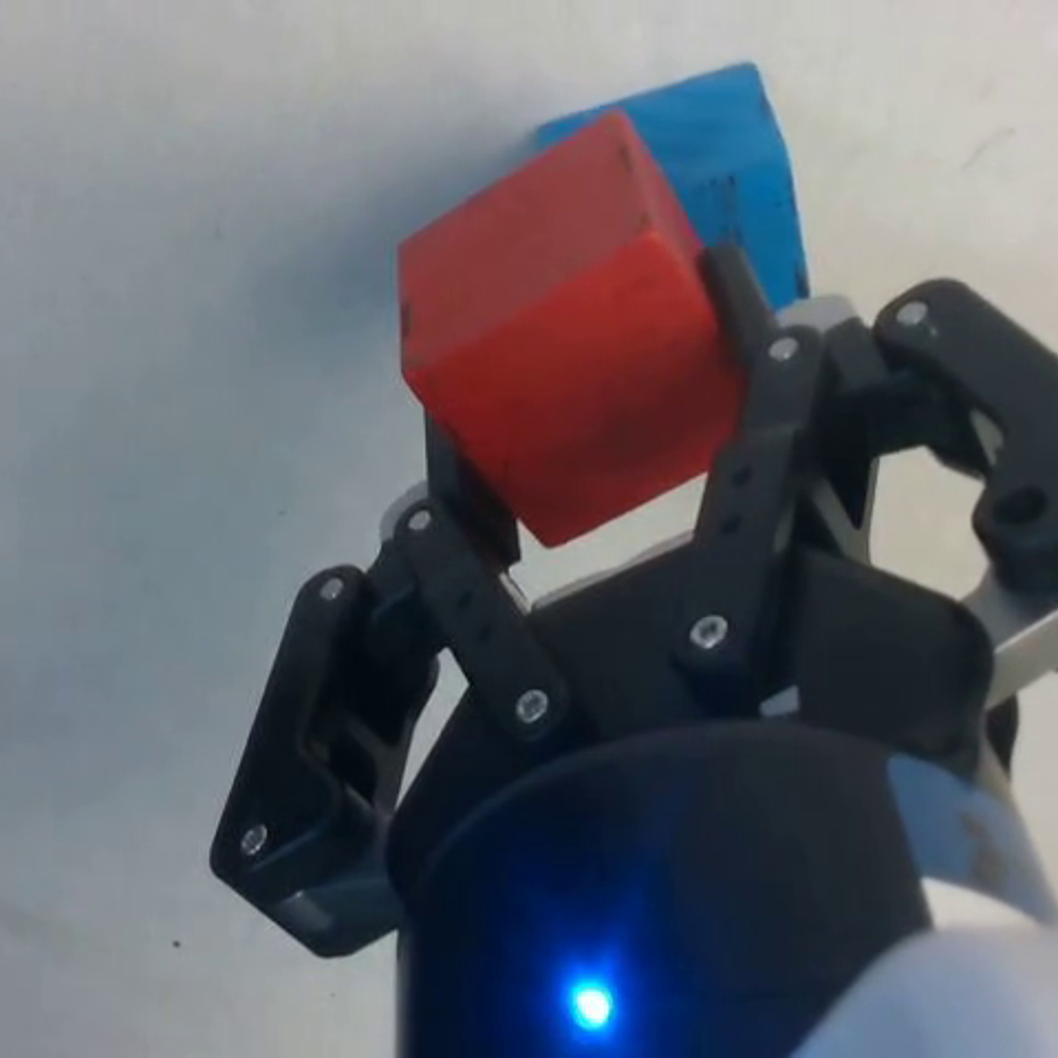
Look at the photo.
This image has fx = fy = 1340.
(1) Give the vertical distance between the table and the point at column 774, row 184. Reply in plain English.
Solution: Relative to the table, the height of the point at column 774, row 184 is 5.0 cm.
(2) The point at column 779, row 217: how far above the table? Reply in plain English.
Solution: Measured up from the table, the point at column 779, row 217 is at 5.1 cm.
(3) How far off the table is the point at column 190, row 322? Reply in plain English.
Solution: The point at column 190, row 322 is 0.0 cm above the table.
